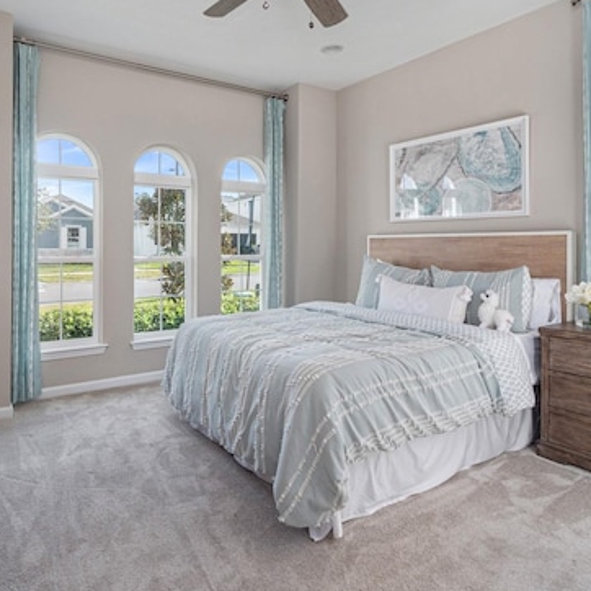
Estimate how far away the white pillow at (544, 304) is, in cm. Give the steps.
Endpoints: (538, 278), (538, 329)
Physical span ~ 35.4 cm
Apparent span = 329 - 278 = 51 px
Focal length ~ 470 px
Distance = focal length * physical span / apparent span = 470 * 35.4 / 51 = 326.2 cm
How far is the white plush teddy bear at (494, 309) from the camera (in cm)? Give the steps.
Endpoints: (495, 291), (495, 330)
Physical span ~ 25.3 cm
Apparent span = 330 - 291 = 39 px
Distance = focal length * physical span / apparent span = 470 * 25.3 / 39 = 304.9 cm
